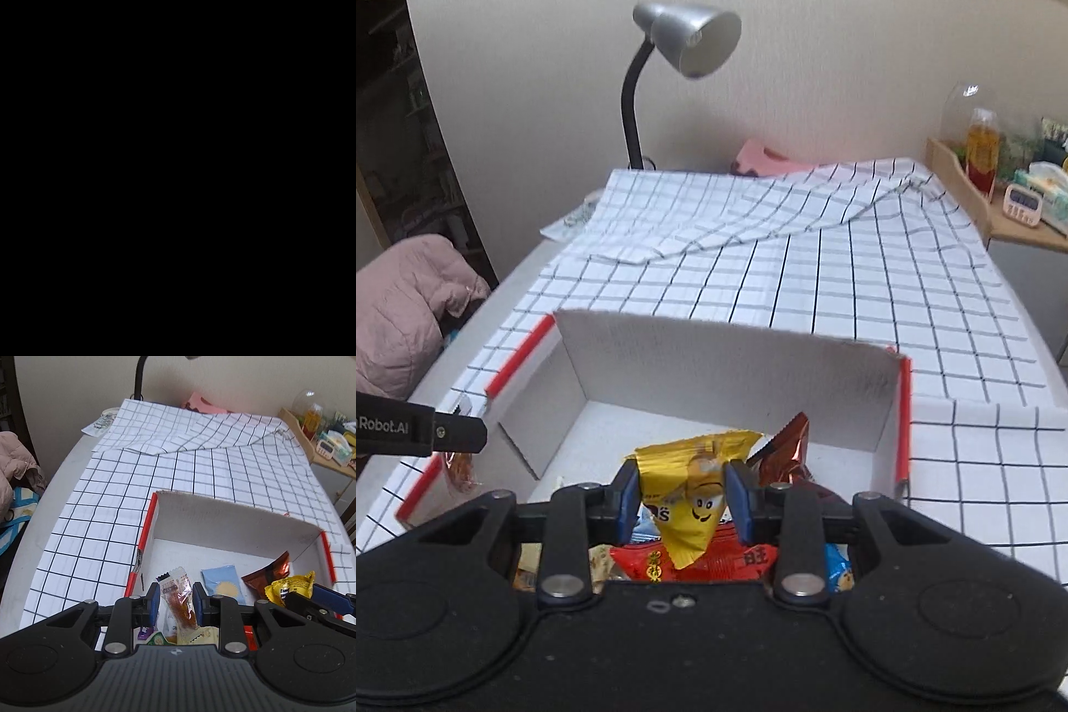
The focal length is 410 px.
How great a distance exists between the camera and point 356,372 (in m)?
0.684

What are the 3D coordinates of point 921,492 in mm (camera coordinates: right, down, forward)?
(166, 105, 278)

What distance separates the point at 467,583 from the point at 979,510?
0.337m

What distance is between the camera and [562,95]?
2.565 feet

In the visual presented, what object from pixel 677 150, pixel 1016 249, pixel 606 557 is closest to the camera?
pixel 606 557

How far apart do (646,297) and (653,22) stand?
46.1cm

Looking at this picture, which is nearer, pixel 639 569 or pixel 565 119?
pixel 639 569

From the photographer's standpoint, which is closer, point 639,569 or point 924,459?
point 639,569

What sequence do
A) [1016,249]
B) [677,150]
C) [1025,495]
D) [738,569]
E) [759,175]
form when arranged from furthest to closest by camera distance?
1. [677,150]
2. [759,175]
3. [1016,249]
4. [1025,495]
5. [738,569]

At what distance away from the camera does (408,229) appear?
246.8cm

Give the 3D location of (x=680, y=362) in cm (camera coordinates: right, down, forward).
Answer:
(-2.4, 0.4, 31.3)

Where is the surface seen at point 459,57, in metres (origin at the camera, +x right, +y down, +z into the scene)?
(-0.634, -0.796, 0.694)

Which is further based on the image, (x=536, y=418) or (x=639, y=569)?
(x=536, y=418)

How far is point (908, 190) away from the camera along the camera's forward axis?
61.0cm

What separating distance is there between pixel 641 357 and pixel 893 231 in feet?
1.550

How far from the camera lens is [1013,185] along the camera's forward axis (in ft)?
1.779

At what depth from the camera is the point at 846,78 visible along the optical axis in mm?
685

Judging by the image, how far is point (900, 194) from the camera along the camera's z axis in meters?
0.606

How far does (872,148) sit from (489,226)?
1.073m

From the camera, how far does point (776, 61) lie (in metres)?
0.688

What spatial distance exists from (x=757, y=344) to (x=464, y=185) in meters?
1.149

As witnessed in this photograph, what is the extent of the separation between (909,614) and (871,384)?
23.5 cm

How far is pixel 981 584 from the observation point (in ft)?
0.161
